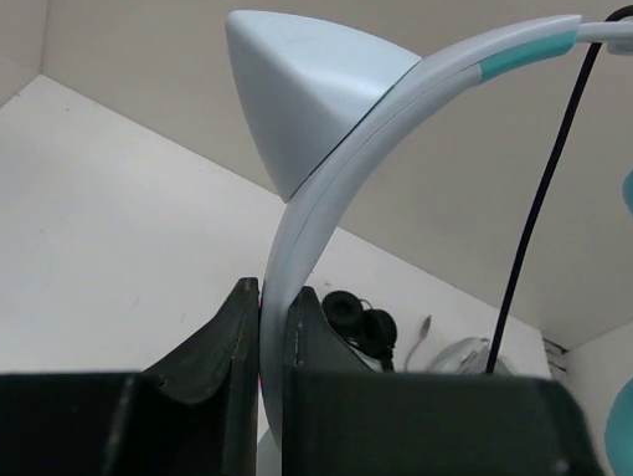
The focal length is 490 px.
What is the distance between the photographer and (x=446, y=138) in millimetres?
751

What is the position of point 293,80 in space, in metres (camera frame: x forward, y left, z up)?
(0.128, 0.006, 0.041)

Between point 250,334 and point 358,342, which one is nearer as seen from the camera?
point 250,334

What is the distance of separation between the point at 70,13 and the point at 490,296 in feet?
2.945

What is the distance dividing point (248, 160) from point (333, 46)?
0.729 m

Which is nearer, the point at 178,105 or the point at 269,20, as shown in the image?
the point at 269,20

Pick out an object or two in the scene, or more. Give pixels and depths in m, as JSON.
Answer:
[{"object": "pointed ear", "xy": [298, 85], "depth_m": 0.127}, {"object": "headband", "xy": [324, 196], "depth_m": 0.127}]

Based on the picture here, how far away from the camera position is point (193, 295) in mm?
681

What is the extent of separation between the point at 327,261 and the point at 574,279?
1.548 feet

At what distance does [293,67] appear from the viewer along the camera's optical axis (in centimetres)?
12.8

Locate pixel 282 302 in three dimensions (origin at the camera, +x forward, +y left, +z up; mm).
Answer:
(121, 9, -16)

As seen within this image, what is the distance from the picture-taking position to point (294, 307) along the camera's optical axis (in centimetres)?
11.6

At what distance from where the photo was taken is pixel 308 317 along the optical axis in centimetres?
10.8

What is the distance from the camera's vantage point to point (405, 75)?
0.126m

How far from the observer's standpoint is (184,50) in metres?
0.714

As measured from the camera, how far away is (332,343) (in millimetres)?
93

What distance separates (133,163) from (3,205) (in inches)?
8.14

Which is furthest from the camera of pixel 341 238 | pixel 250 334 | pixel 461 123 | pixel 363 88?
pixel 341 238
